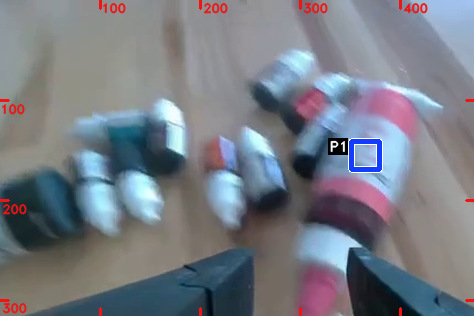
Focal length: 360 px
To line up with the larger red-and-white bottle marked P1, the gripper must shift right.
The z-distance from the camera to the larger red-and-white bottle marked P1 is 15.5 cm.
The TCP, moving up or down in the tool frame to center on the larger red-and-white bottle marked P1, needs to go 2.0 cm up.
